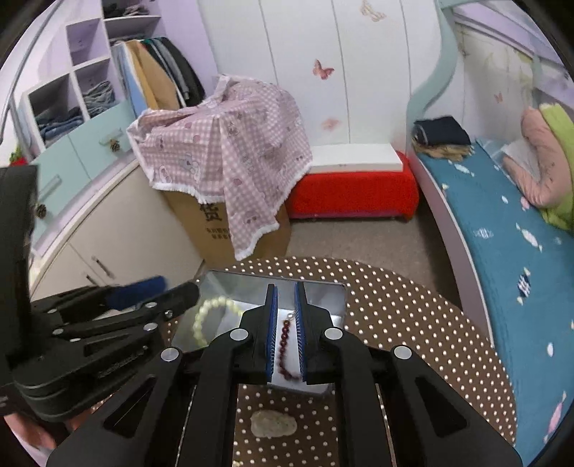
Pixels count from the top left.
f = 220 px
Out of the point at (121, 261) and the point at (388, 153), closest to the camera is the point at (121, 261).
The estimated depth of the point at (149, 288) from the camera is 6.3 in.
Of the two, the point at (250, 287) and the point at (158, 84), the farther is the point at (158, 84).
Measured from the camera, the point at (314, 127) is 50.4 in away.
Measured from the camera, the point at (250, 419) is 6.4 in away.
